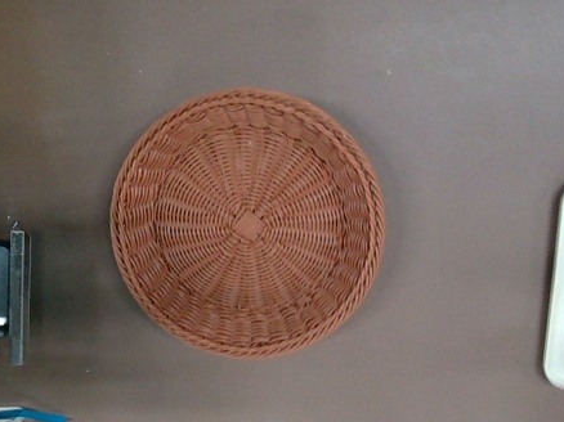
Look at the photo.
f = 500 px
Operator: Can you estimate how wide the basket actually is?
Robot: About 29.0 cm
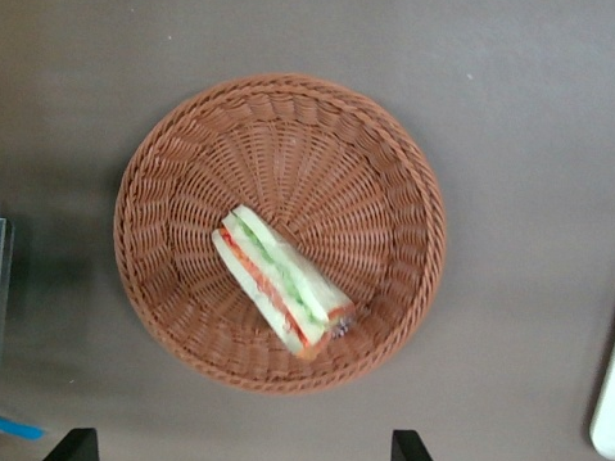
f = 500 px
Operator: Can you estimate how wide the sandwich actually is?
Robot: About 5.9 cm
